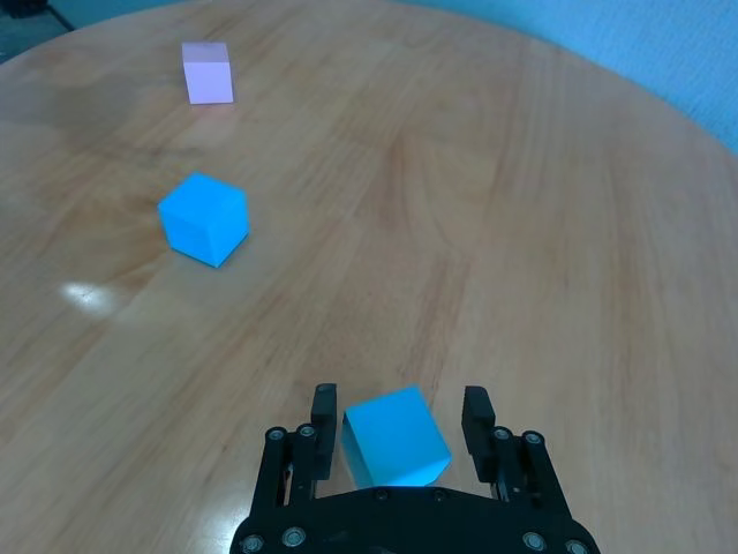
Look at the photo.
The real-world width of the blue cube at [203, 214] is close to 2 inches.
